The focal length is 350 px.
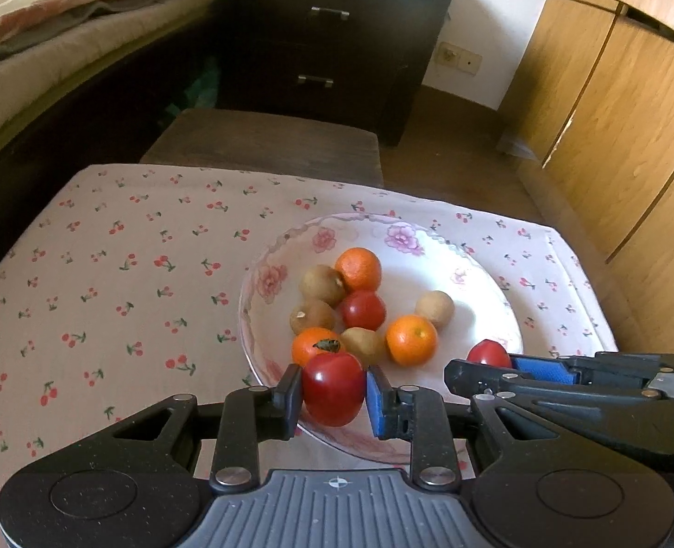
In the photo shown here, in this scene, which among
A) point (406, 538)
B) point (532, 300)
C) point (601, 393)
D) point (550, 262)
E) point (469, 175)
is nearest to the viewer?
point (406, 538)

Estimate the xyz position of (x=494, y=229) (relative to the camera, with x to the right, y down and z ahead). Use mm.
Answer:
(169, -49, 344)

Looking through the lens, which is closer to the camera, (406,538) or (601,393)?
(406,538)

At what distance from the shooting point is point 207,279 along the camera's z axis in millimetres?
239

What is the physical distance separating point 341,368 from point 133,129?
54.1 cm

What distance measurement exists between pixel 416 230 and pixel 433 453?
0.220 m

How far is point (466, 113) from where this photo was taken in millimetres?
1209

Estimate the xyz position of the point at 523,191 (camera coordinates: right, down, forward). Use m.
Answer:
(0.628, -0.286, 1.034)

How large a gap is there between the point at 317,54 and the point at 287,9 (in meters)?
0.149

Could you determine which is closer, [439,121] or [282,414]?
[282,414]

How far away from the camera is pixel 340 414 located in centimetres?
13.7

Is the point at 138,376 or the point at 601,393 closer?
the point at 601,393

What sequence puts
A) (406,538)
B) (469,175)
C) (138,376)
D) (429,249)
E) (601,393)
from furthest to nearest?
(469,175), (429,249), (138,376), (601,393), (406,538)

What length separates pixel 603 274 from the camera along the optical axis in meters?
0.667

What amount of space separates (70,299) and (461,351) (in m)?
0.286

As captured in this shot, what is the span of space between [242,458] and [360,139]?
17.17 inches

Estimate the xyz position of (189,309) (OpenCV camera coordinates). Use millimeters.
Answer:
(-100, 23, 219)

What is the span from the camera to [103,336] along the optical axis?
0.615ft

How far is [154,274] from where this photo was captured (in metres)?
0.231

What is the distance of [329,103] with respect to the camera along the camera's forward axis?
0.872m

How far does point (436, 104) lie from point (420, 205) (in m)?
1.078

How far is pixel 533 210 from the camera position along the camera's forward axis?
973 millimetres

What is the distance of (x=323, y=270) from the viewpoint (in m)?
0.224
